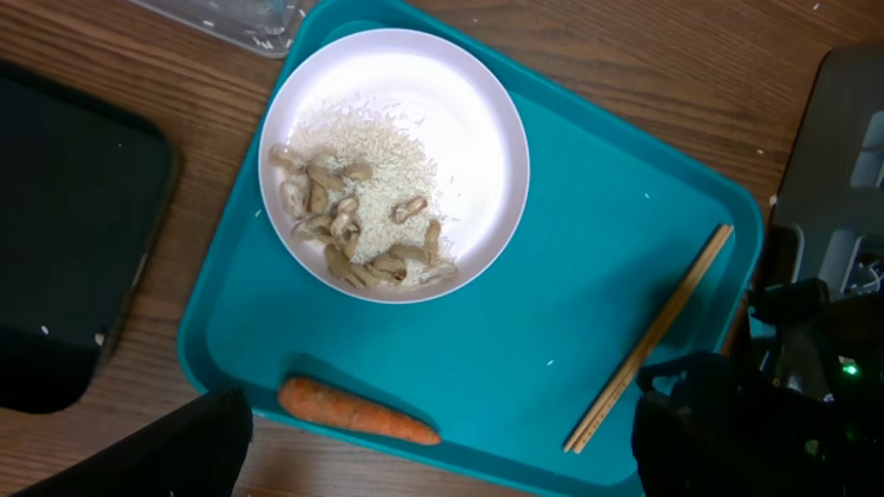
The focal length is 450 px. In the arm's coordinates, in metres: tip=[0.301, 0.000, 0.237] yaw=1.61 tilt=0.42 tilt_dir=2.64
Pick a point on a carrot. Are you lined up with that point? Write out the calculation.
Carrot: pixel (314, 401)
Where the gripper would land: (369, 267)
Gap right in the image ~ -0.039 m
Gap up in the image ~ -0.091 m
Image right, in the arm's axes = (cos(yaw), sin(yaw)) = (cos(1.61), sin(1.61)) = (-0.039, 0.999)
Image up, in the arm's axes = (-sin(yaw), cos(yaw)) = (-0.999, -0.039)
Move = gap right * image right + gap up * image up = -0.039 * (-0.039, 0.999) + (-0.091) * (-0.999, -0.039) = (0.092, -0.035) m
New position = tip + move = (0.301, 0.000) + (0.092, -0.035) = (0.393, -0.035) m
Distance to move = sqrt(0.092**2 + (-0.035)**2) = 0.098 m
Lined up (within 0.02 m)? 0.098 >= 0.02, so no
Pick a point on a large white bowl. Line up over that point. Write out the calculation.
Large white bowl: pixel (397, 66)
Where the gripper would land: (369, 267)
Gap right in the image ~ 0.019 m
Gap up in the image ~ 0.138 m
Image right, in the arm's axes = (cos(yaw), sin(yaw)) = (cos(1.61), sin(1.61)) = (-0.039, 0.999)
Image up, in the arm's axes = (-sin(yaw), cos(yaw)) = (-0.999, -0.039)
Move = gap right * image right + gap up * image up = 0.019 * (-0.039, 0.999) + 0.138 * (-0.999, -0.039) = (-0.139, 0.014) m
New position = tip + move = (0.301, 0.000) + (-0.139, 0.014) = (0.162, 0.014) m
Distance to move = sqrt((-0.139)**2 + 0.014**2) = 0.140 m
Lined up before moving (within 0.02 m)? 0.140 >= 0.02, so no
